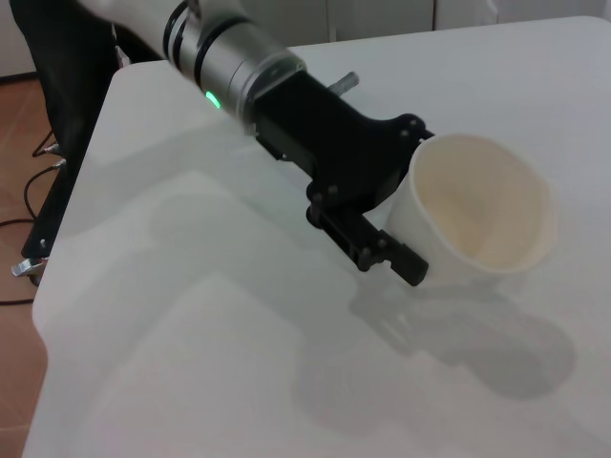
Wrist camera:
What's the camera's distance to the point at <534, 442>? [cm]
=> 33.8cm.
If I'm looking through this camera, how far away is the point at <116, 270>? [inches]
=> 18.0in.
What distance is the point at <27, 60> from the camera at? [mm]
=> 2464mm.
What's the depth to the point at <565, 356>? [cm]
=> 38.0cm.
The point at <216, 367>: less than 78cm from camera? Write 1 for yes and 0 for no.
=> 1
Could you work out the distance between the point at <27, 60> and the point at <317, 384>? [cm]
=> 254.9cm.
